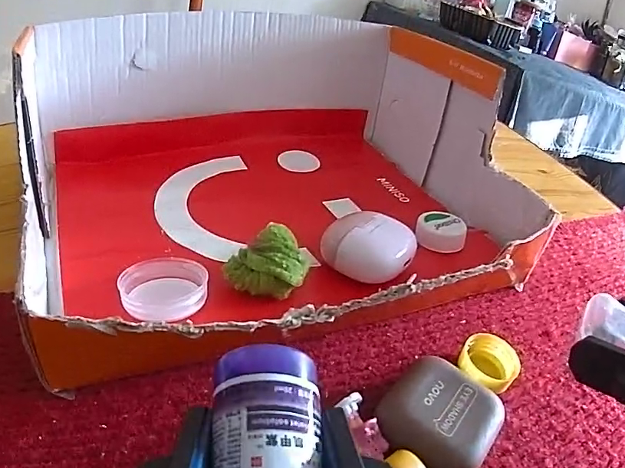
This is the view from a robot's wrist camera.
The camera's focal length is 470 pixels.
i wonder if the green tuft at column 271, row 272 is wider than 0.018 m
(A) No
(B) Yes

B

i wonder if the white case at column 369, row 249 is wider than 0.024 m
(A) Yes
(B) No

A

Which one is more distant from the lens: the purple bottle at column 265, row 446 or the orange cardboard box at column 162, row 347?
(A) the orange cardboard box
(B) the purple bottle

A

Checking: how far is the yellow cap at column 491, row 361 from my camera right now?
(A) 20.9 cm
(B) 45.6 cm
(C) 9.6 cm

A

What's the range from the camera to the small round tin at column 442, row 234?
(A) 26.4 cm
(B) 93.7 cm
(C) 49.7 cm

A

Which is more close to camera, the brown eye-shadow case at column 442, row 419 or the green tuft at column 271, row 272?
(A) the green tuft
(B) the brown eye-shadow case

B

